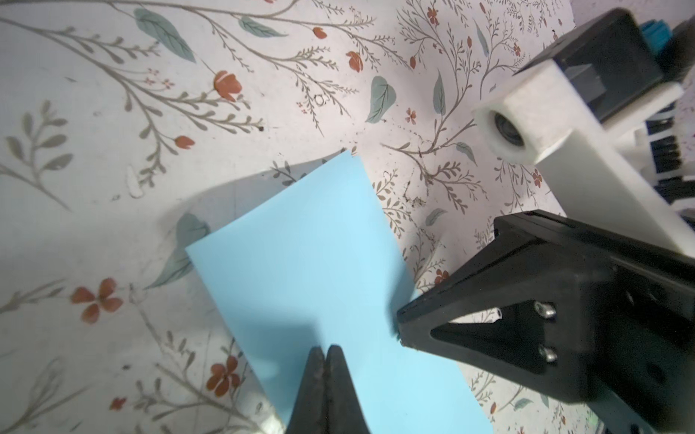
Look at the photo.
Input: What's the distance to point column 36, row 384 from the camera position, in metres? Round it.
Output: ~0.06 m
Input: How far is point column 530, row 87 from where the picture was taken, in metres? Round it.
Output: ~0.10 m
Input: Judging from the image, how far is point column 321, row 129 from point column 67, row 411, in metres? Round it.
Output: ~0.13 m
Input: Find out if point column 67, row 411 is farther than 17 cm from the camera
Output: no
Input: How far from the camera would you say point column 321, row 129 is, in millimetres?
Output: ~129 mm
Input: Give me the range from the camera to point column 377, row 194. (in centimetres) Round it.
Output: ~15 cm
